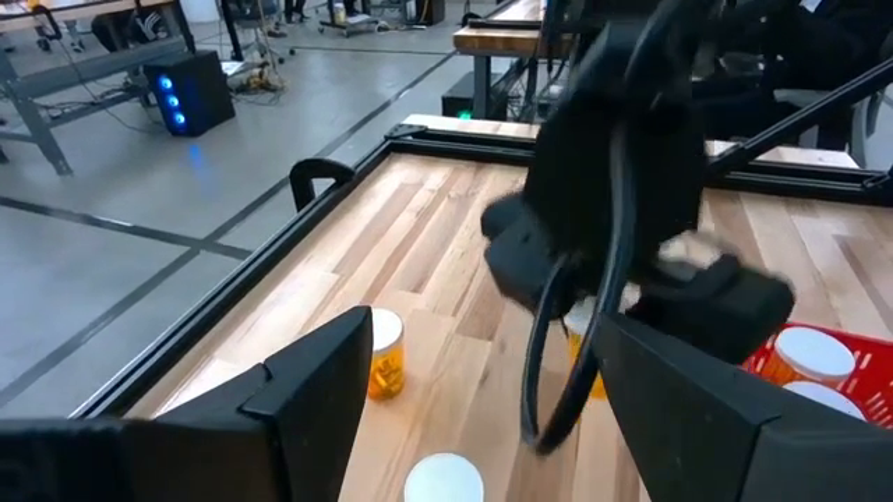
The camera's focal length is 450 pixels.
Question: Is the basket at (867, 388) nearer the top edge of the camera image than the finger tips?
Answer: No.

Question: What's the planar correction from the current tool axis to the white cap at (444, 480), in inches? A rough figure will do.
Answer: 1 in left and 6 in down.

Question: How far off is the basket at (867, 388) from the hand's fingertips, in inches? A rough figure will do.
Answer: 16 in.

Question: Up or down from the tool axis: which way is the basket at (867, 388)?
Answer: Down.

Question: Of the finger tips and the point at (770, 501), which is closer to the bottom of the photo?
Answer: The point at (770, 501).

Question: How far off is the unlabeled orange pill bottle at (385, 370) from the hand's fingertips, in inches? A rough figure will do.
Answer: 11 in.

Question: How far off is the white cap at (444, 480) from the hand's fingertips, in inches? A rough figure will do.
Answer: 7 in.

